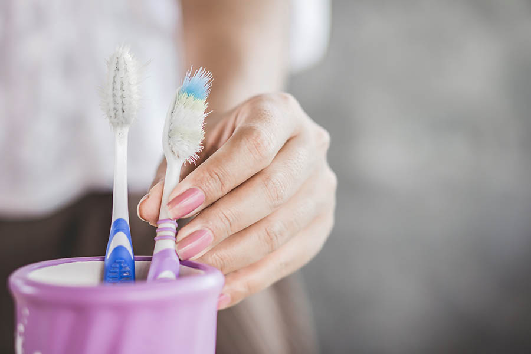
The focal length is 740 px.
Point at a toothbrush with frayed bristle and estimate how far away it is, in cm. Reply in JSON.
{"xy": [120, 122], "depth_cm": 28.5}
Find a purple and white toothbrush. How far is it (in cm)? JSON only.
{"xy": [176, 156], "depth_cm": 28.7}
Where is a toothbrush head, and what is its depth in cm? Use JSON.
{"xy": [189, 115], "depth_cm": 28.6}
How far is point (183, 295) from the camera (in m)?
0.236
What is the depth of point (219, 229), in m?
0.300
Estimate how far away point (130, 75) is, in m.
0.287
